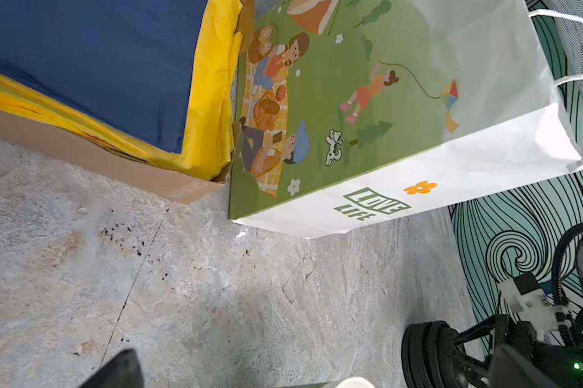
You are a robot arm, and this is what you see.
Would the part of the cardboard box at (69,149) be in the half of this photo touching the neighbouring image if the neighbour went on the left? -> yes
In a list sorted by increasing x-coordinate, would an object exactly at the image centre come before or after the white paper bag at (402,112)? -> before
